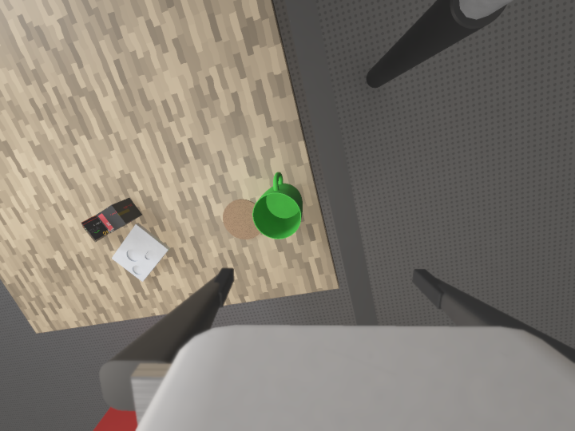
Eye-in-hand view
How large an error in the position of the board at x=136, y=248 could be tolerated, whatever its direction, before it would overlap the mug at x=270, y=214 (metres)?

0.276 meters

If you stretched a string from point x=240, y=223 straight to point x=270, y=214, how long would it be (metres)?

0.078 meters

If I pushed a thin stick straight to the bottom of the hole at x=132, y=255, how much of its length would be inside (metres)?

0.006 meters

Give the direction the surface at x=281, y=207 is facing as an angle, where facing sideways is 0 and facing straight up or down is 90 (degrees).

90°

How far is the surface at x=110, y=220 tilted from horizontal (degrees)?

0°

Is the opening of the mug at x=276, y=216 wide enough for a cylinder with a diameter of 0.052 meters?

Yes

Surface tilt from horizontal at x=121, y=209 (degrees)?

89°

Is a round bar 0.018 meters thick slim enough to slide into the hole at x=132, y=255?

Yes

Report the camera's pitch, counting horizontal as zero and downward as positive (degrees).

69°

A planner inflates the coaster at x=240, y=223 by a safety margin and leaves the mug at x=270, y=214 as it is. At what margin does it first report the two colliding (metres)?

0.016 meters

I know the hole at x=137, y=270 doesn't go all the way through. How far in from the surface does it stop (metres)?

0.005 meters

